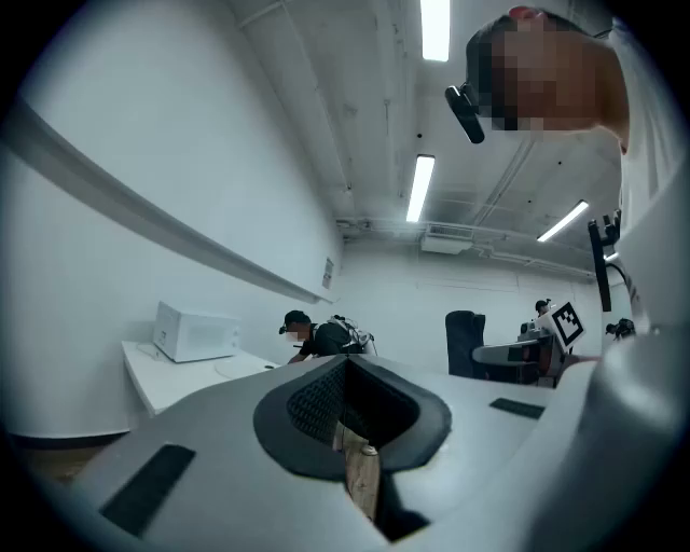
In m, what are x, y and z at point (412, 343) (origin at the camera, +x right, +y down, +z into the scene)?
(1.376, 1.410, 3.091)

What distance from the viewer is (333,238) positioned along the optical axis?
3.235 metres

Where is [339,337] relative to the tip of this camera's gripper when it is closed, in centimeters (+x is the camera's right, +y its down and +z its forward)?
(-6.4, 46.2, 117.7)

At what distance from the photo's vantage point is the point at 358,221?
3.197 m

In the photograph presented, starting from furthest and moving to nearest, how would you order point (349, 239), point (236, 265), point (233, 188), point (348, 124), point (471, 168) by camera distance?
point (349, 239) → point (471, 168) → point (348, 124) → point (236, 265) → point (233, 188)

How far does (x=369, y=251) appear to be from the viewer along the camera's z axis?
3873 millimetres

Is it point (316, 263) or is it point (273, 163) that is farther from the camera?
point (316, 263)

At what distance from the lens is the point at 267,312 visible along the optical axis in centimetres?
177.3

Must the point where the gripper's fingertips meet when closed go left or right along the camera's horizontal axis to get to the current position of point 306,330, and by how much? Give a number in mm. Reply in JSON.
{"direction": "left", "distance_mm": 346}

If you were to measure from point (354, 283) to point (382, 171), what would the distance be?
2335 mm

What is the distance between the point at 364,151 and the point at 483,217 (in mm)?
2532

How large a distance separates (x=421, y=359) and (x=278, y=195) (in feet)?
12.145

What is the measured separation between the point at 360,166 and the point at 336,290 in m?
2.537

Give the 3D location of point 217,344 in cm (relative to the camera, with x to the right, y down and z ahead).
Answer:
(-75.4, 40.5, 76.5)

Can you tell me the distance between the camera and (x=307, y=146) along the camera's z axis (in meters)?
1.748

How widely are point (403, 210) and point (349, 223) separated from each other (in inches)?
44.22

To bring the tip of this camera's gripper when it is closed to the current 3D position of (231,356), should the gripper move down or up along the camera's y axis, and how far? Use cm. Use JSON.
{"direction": "down", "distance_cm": 48.6}

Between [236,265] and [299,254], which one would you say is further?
[299,254]

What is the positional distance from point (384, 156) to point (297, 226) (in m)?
1.578

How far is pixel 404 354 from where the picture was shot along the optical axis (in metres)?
3.049

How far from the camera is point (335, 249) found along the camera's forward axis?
11.318ft

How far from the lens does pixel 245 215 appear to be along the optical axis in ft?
3.833

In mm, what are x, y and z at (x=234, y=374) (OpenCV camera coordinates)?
(-577, 515, 669)

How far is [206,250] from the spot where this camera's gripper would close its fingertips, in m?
1.418

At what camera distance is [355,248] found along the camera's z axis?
13.005ft

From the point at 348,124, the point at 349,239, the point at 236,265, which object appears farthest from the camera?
the point at 349,239

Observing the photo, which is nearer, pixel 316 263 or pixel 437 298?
pixel 316 263
